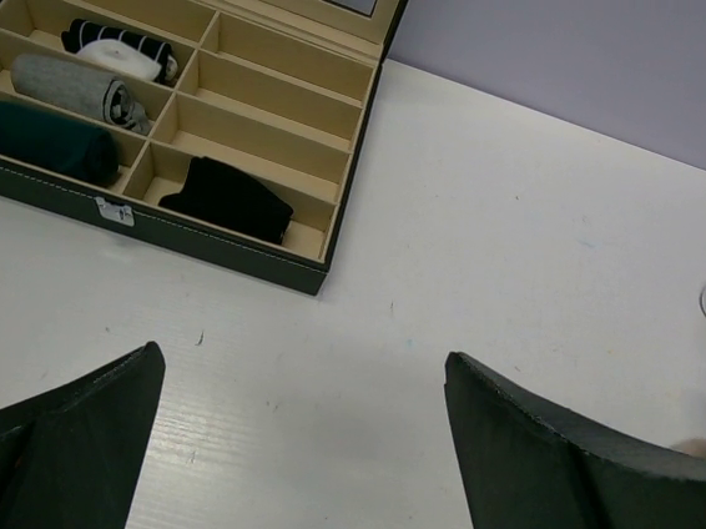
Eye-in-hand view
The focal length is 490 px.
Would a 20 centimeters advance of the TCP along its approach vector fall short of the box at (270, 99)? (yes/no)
yes
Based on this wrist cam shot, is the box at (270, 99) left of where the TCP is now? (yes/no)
yes
